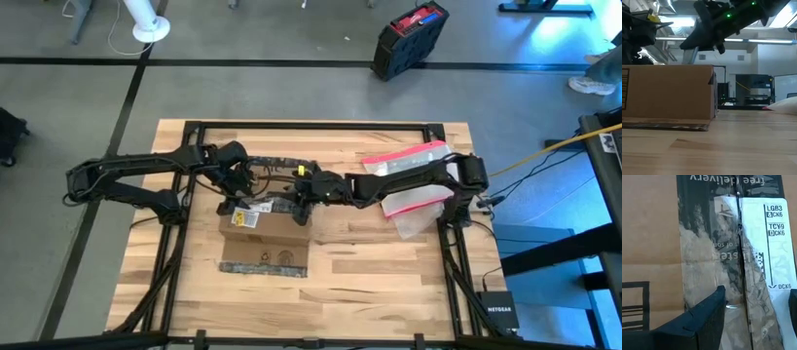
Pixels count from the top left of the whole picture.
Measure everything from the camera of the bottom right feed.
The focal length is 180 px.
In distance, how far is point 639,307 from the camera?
99 millimetres

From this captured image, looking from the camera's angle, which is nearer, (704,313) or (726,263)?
(704,313)

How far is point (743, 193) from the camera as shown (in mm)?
113

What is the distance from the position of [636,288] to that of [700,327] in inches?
2.08

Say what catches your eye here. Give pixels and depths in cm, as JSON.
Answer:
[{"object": "black tape strip", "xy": [728, 250], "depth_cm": 10.5}]

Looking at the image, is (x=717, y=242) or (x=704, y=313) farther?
(x=717, y=242)

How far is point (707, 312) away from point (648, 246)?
54 mm

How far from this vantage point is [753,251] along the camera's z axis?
0.10 m

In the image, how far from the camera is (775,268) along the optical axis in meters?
0.10

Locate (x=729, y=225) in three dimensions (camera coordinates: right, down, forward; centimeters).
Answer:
(1.2, -2.2, 10.8)

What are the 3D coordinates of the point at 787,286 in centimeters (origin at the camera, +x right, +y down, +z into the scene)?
(4.7, 1.5, 10.0)

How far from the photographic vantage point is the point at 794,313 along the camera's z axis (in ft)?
0.28

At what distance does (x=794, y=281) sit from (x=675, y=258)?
7.1cm

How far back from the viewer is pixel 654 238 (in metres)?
0.11

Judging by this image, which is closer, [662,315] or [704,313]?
[704,313]

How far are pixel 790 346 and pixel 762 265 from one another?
1.93 inches

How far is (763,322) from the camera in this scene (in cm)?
9.5

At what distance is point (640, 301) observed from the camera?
0.10 m
